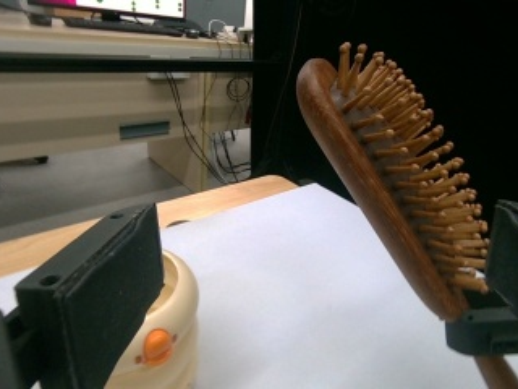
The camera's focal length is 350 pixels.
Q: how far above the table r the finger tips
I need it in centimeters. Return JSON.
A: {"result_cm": 21.2}
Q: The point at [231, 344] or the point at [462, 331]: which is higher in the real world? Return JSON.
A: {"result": "point at [462, 331]"}
